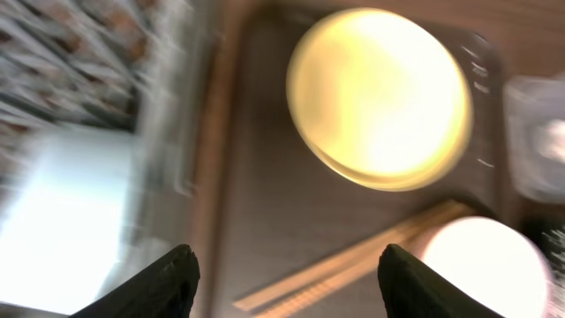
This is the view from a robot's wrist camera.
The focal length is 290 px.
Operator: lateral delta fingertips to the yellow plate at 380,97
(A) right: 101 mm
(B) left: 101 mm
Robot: (A) right: 101 mm
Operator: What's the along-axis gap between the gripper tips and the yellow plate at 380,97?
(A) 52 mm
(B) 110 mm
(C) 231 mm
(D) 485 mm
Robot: (C) 231 mm
